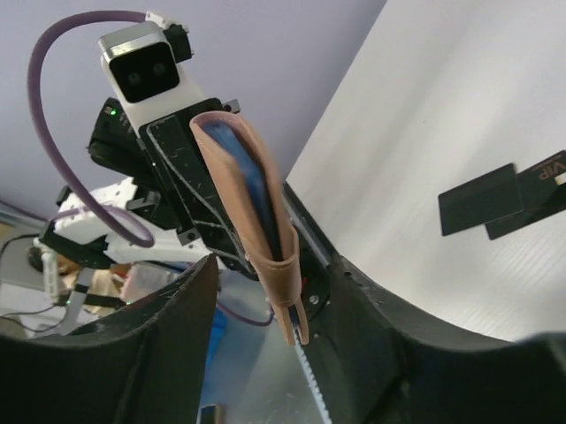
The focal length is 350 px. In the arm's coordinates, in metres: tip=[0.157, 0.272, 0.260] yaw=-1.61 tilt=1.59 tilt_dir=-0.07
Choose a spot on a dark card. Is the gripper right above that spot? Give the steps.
Dark card: at (541, 181)
Where the gripper would land: (553, 368)
Gap right in the image ≈ 0.064 m, after correcting for the viewing angle (in raw pixels, the point is left of the landing spot)
Gap up in the image ≈ 0.142 m
Image right, in the arm's axes = (cos(yaw), sin(yaw)) = (cos(-1.61), sin(-1.61)) = (-0.039, -0.999)
Image up, in the arm's axes = (-sin(yaw), cos(yaw)) = (0.999, -0.039)
Move = gap right · image right + gap up · image up = 0.064 · (-0.039, -0.999) + 0.142 · (0.999, -0.039) = (0.139, -0.069) m
Target = tip + move = (0.157, 0.272) + (0.139, -0.069) = (0.296, 0.203) m
Length of the move = √(0.139² + (-0.069)²) = 0.155 m
Lined up (within 0.02 m)? 0.155 ≥ 0.02, so no
